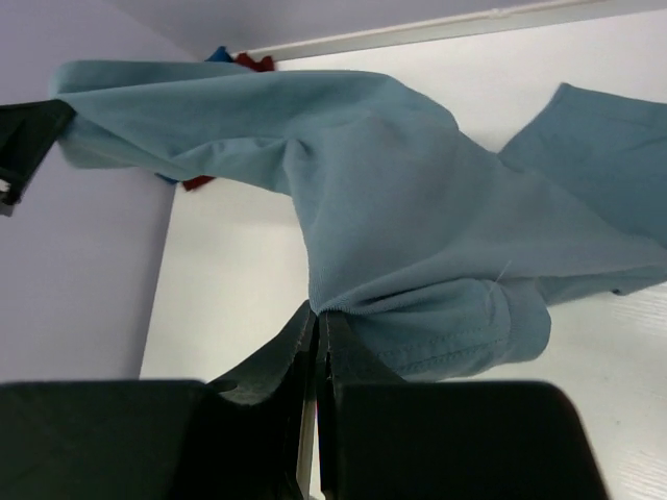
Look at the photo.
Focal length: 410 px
- please estimate depth for the spot at (409, 54)
[inches]
- The depth is 24.5 inches.
- quick check: the spot at (553, 115) or the spot at (186, 210) closer to cam?
- The spot at (553, 115), I think.
- What's the camera depth reading for the spot at (17, 329)? [inches]
- 26.6 inches.
- Guess how far the spot at (636, 305) is from the lens. [inches]
- About 17.0 inches from the camera.
- Who is nearer to the camera, the spot at (448, 85) or the spot at (118, 52)?
- Pretty sure it's the spot at (448, 85).
- Straight-line distance, the spot at (118, 52) to the spot at (409, 54)? [inches]
- I get 20.6 inches.
